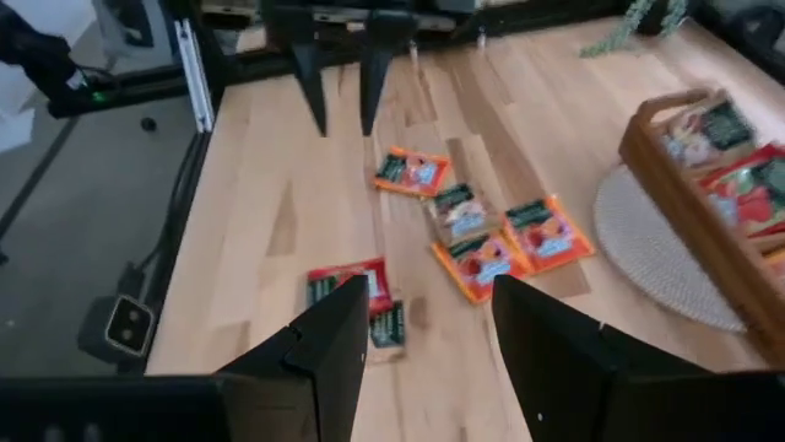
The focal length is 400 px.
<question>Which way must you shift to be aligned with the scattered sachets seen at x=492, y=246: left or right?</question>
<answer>right</answer>
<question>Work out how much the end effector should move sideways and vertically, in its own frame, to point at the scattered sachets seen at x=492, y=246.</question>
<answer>right by 7.7 cm, down by 10.1 cm</answer>
